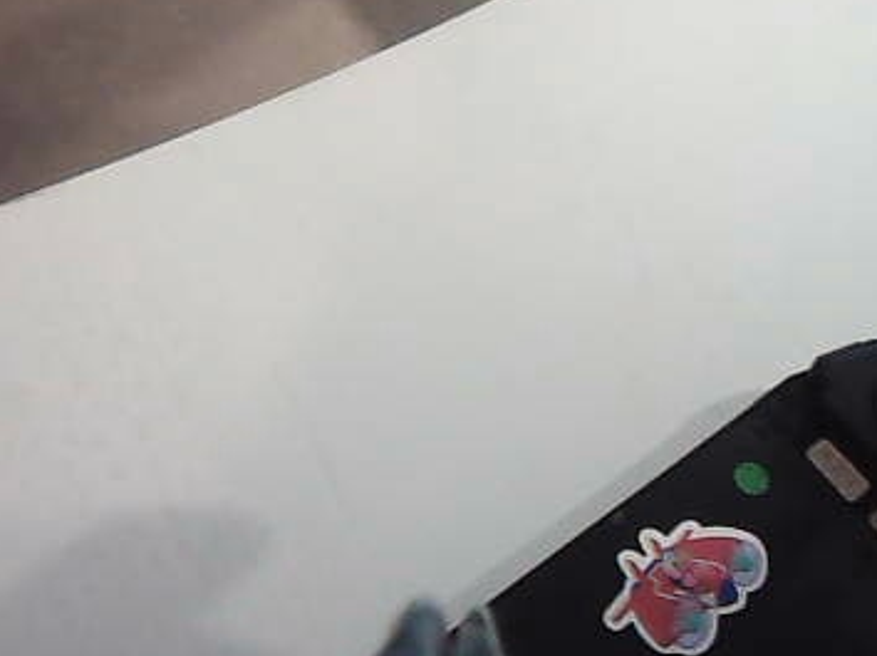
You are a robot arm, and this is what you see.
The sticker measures 36 mm across.
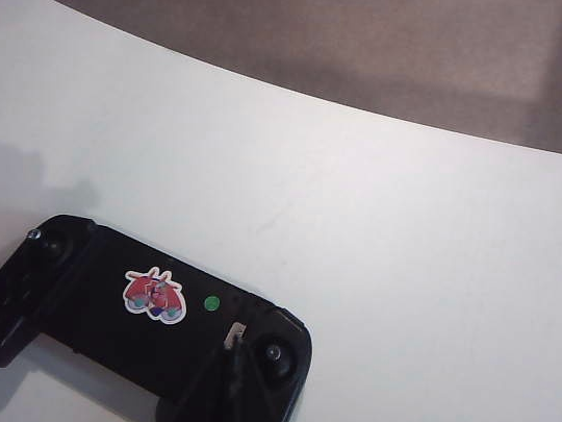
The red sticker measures 39 mm across.
